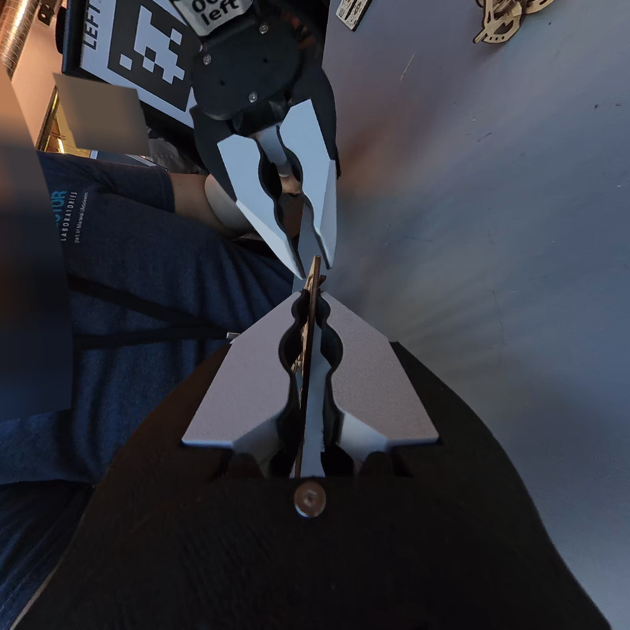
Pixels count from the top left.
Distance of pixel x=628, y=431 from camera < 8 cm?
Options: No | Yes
No
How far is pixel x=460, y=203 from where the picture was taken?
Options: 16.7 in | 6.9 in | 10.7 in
6.9 in
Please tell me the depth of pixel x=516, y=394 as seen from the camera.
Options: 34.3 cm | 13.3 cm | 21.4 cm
13.3 cm
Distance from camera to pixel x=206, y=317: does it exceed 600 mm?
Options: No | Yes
No
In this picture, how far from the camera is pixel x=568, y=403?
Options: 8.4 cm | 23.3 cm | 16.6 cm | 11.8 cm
11.8 cm
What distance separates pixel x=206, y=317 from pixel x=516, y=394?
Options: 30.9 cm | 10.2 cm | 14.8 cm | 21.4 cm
30.9 cm
